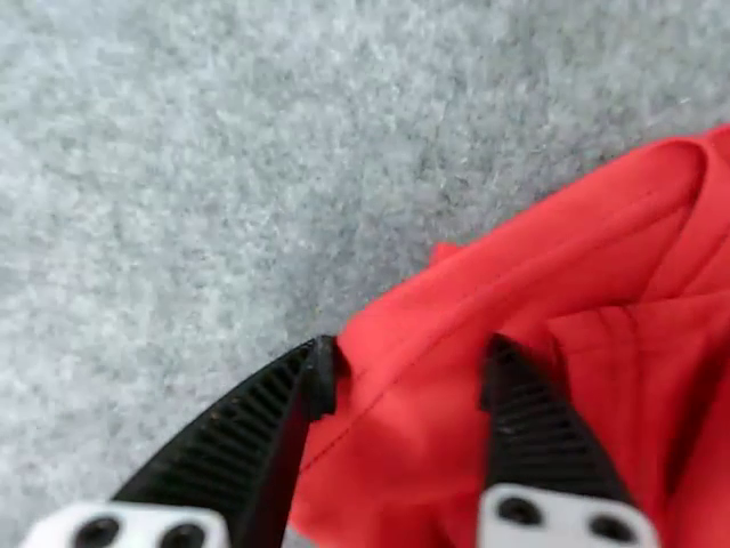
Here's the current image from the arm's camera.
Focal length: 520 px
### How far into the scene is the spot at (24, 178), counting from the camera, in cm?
Maybe 10.2 cm.

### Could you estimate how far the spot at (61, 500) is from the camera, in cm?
It's 12.2 cm away.

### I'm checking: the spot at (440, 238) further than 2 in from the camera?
yes

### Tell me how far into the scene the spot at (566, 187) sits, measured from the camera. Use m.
About 0.108 m from the camera.

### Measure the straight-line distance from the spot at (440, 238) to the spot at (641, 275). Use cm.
About 4.5 cm apart.

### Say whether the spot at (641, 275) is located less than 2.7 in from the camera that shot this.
no

